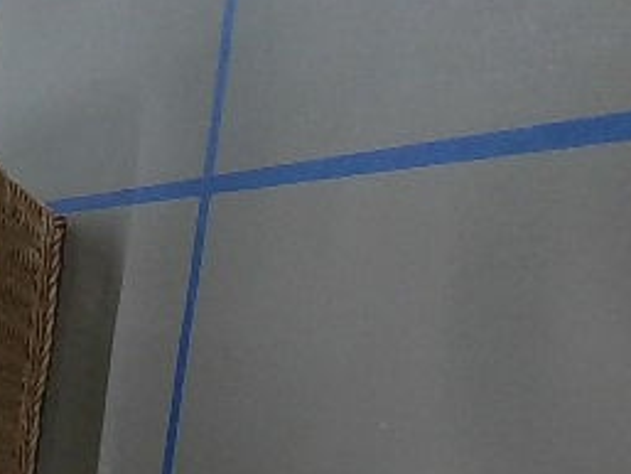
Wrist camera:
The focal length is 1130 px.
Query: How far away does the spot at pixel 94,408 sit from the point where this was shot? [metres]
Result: It's roughly 0.672 metres from the lens.
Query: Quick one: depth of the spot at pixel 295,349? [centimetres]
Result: That's 52.0 centimetres.
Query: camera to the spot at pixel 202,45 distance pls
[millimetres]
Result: I'd say 644 millimetres.
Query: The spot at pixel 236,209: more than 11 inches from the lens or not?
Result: Yes
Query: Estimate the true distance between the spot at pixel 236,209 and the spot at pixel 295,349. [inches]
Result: About 3.8 inches.
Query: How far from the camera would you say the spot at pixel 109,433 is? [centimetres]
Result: That's 65.2 centimetres.
